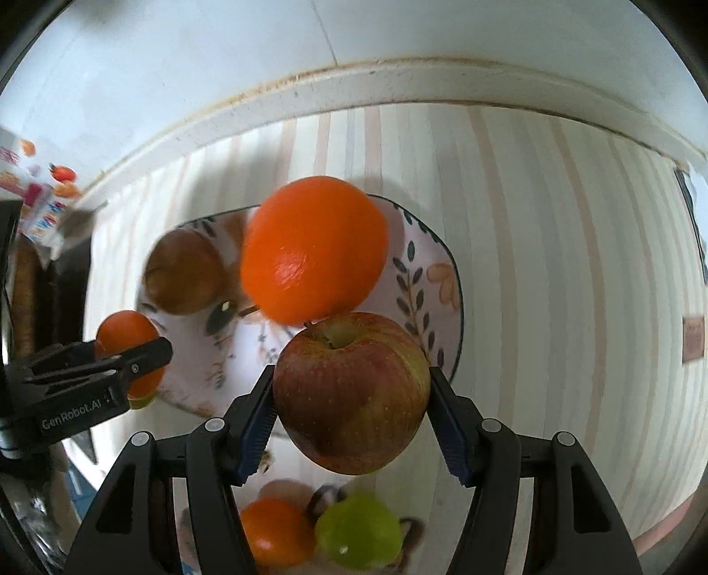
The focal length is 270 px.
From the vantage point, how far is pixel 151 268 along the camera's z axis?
0.16m

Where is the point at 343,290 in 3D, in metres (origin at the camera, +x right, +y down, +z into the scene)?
(-0.004, -0.004, 0.127)

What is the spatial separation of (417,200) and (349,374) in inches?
5.91

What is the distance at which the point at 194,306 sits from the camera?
171mm

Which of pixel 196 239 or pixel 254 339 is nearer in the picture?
pixel 196 239

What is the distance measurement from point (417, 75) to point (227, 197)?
8.14 inches

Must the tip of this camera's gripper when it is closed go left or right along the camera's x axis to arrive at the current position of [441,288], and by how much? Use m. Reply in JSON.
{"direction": "right", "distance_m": 0.051}

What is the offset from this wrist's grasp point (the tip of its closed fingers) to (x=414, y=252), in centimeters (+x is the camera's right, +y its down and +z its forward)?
(3.8, -6.6, 3.6)

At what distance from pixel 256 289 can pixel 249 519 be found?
0.17m

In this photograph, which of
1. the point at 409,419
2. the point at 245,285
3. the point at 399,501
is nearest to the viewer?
the point at 409,419

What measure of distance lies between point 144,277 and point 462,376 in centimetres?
23.6

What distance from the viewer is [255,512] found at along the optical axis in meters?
0.15

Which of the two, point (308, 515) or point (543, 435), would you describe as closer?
point (543, 435)

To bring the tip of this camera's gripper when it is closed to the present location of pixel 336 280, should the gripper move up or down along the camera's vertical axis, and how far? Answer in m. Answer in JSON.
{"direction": "up", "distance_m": 0.045}

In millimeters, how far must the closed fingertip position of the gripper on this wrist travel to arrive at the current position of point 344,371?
46

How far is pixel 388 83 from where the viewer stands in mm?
182

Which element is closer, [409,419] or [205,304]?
[409,419]

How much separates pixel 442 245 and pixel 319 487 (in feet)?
0.64

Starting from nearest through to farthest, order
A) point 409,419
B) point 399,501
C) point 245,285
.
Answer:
point 409,419, point 245,285, point 399,501

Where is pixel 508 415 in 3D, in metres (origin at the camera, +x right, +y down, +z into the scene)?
(0.108, 0.080, 0.154)

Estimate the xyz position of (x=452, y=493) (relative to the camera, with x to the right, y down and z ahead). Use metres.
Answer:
(0.073, 0.142, 0.153)

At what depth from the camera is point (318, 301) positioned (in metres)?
0.12

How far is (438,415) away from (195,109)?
332 mm

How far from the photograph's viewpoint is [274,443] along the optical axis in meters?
0.19

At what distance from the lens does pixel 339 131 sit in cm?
21.2

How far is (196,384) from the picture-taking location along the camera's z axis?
0.20m

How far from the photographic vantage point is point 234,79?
175mm
